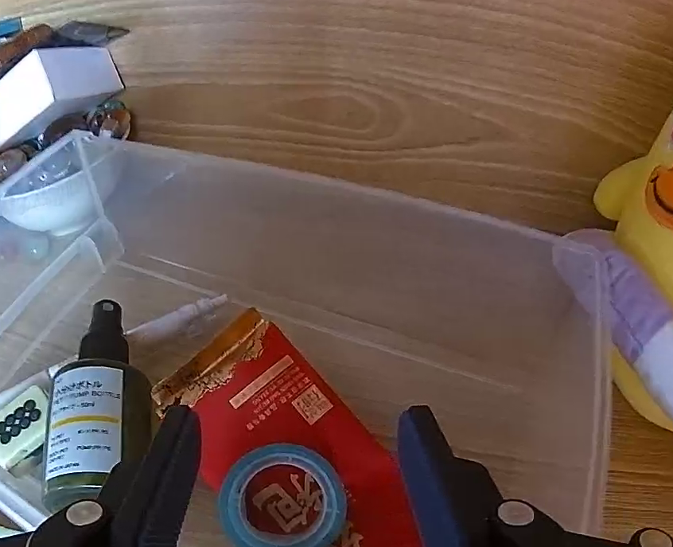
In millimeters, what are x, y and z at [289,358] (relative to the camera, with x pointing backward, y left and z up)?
(-172, 16, -30)

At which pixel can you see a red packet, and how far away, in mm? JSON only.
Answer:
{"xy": [297, 399], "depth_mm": 165}

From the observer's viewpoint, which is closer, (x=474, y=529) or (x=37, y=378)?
(x=474, y=529)

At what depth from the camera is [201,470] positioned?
0.512 ft

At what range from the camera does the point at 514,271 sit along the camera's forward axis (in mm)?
188

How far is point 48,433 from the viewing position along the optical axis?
0.469ft

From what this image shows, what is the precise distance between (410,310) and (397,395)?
0.131 feet

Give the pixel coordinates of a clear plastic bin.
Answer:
(361, 224)

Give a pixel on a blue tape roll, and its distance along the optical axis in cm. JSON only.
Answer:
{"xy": [283, 502], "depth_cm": 14.7}

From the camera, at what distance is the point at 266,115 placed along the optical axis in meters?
0.287

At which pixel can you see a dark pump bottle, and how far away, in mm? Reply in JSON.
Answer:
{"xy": [95, 415], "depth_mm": 145}

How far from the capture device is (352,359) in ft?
0.723

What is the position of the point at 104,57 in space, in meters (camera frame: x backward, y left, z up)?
(-0.270, 0.146, 0.142)

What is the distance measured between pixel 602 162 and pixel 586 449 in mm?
199

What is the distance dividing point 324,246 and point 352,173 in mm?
98

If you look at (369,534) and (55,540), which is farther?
(369,534)

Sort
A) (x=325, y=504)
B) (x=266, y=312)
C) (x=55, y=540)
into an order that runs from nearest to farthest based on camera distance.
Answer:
(x=55, y=540)
(x=325, y=504)
(x=266, y=312)

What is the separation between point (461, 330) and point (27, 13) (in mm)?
349

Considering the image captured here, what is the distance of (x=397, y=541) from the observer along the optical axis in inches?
5.65

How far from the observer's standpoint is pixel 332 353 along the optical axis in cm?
22.2

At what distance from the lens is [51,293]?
0.232m
